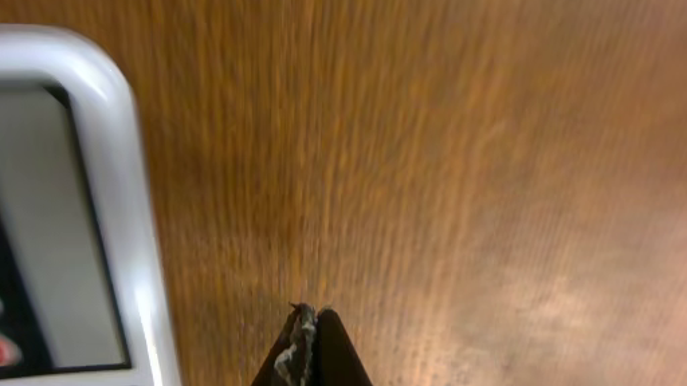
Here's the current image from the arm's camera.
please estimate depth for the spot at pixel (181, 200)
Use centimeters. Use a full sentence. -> The camera sees the spot at pixel (181, 200) at a depth of 9.8 cm.
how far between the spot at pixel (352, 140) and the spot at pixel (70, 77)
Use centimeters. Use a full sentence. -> distance from the spot at pixel (352, 140) to the spot at pixel (70, 77) is roughly 5.4 cm
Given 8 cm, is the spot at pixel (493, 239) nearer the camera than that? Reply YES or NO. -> NO
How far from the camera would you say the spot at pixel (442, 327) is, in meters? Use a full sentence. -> The distance from the camera to the spot at pixel (442, 327) is 0.119 m.
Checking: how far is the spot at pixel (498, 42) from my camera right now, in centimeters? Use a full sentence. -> The spot at pixel (498, 42) has a depth from the camera of 8.7 cm.
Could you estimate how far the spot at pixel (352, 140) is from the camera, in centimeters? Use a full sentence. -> Seen from the camera, the spot at pixel (352, 140) lies at a depth of 9.4 cm.
